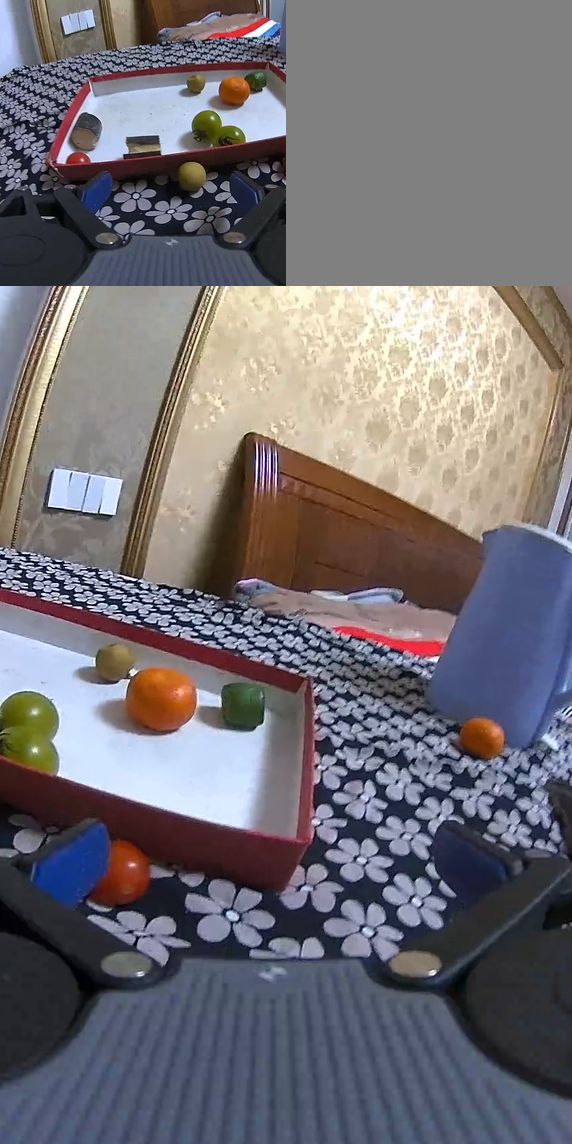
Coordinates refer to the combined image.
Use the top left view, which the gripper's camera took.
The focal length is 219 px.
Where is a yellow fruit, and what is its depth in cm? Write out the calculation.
Position in the image: (191, 176)
Edge pixels: (191, 161), (191, 192)
Apparent span = 192 − 161 = 31 px
Physical span ≈ 2.7 cm
Depth = focal length × physical span ÷ apparent span = 219 × 2.7 ÷ 31 = 19.1 cm
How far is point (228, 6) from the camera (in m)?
1.744
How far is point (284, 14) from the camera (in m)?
0.496
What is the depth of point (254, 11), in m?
2.189
